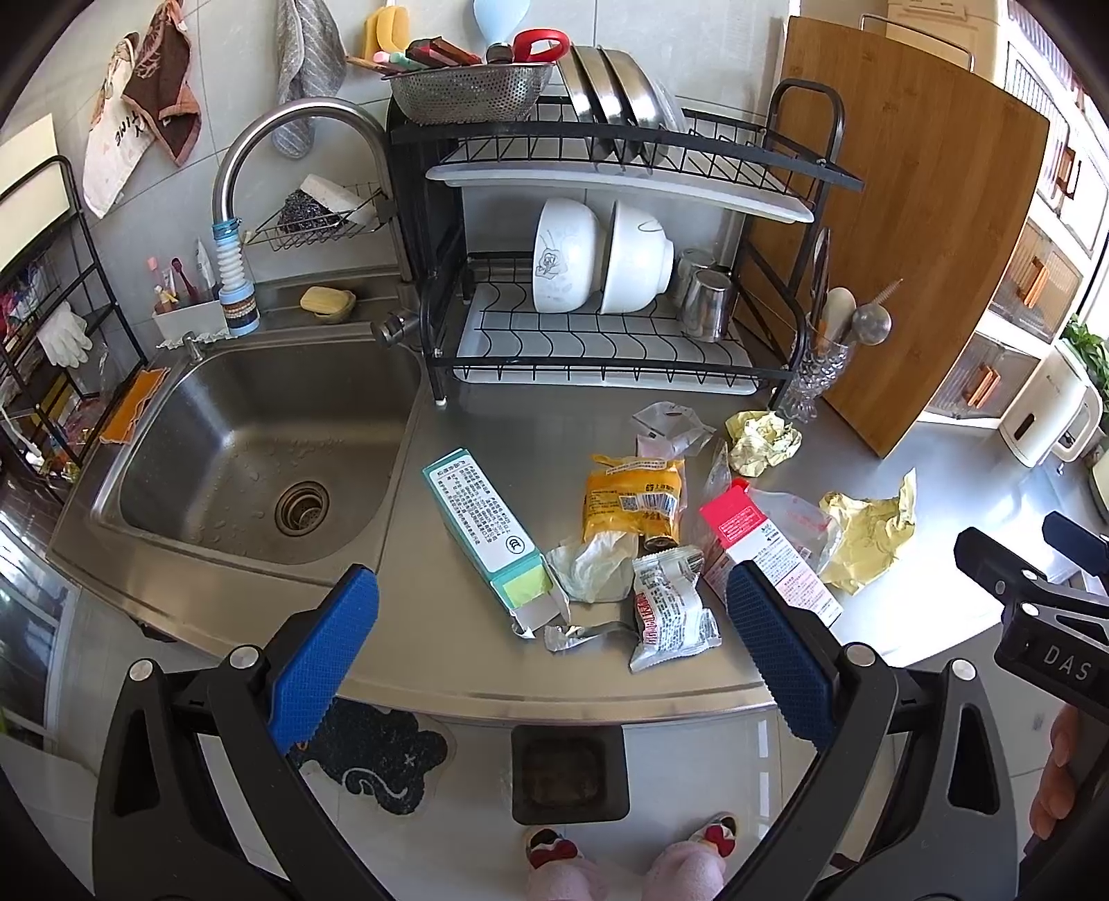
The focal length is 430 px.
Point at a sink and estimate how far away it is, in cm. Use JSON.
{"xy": [257, 458], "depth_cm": 70.6}
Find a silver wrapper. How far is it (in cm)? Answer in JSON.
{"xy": [669, 610], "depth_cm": 29.1}
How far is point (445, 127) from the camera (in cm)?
24.4
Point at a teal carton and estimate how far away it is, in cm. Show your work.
Position in the image: (482, 534)
Opposite edges: (471, 560), (522, 527)
Apparent size = sqrt((522 - 471)^2 + (560 - 527)^2) = 61 px
True size ≈ 4.3 cm
Distance from the camera = focal length * true size / apparent size = 430 * 4.3 / 61 = 30.3 cm
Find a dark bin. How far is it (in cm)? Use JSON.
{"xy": [570, 773], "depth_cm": 70.6}
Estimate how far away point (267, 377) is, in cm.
64.7
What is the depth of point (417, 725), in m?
0.898
